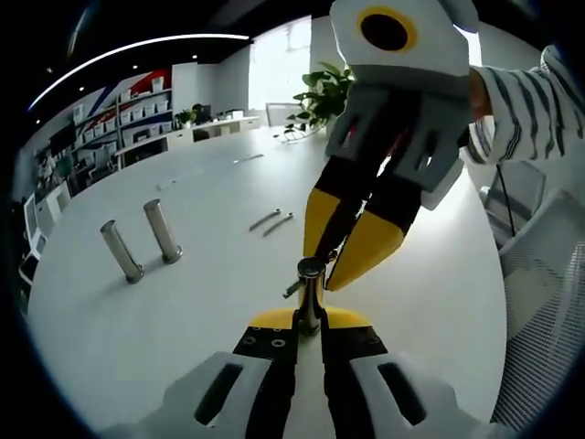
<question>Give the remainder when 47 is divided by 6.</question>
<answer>The remainder is 5.</answer>
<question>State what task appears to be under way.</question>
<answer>Two grippers seem to be putting together or taking apart a small metal part.</answer>
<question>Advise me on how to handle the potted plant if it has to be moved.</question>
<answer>Hold it by the pot, not the leaves.</answer>
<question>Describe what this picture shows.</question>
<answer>Two grippers with yellow-tipped fingers meet at a small metal part over a white table, with more metal pieces, a leafy plant and office shelves beyond.</answer>
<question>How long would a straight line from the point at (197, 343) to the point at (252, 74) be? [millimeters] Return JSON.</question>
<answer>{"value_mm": 4638}</answer>
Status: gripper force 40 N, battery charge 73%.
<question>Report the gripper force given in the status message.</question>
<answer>The gripper force is 40 N.</answer>
